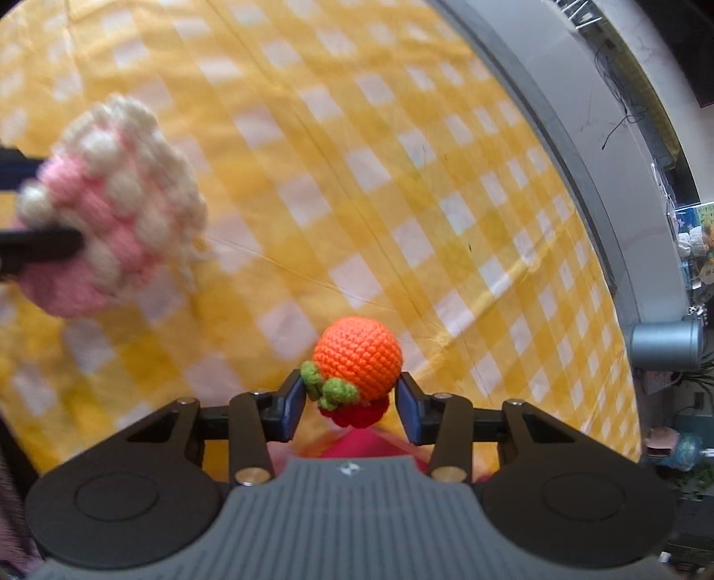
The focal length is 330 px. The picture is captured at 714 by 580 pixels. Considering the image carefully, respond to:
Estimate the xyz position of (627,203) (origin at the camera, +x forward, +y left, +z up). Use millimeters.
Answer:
(1036, -1185, 422)

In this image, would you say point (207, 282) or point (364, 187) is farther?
point (364, 187)

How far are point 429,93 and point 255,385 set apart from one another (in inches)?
10.75

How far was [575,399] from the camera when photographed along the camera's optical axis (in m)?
0.294

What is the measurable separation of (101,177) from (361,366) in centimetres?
11.5

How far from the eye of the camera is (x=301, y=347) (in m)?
0.191

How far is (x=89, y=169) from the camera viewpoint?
78 millimetres

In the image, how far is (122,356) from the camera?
151mm

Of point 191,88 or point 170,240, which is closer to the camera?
point 170,240

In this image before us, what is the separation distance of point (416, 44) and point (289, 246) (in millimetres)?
252

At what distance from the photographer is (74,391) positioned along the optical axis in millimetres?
136

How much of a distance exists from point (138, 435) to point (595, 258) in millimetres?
455

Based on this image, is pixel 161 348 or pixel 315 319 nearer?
pixel 161 348

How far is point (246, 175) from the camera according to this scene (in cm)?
18.7

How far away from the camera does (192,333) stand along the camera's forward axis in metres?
0.169

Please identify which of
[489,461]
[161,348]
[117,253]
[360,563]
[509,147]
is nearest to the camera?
[360,563]

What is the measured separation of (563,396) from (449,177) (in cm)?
24.4

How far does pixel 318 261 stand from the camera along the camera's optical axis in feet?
0.656

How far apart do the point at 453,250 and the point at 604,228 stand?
139.8cm

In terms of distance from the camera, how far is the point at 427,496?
1.98 inches

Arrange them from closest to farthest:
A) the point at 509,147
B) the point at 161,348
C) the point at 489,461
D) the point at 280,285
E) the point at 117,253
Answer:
the point at 117,253 → the point at 161,348 → the point at 280,285 → the point at 489,461 → the point at 509,147

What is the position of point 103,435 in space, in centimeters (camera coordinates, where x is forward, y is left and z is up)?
(14.1, 14.4, -7.7)

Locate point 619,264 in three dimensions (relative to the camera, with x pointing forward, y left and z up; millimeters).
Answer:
(1172, -1222, 168)
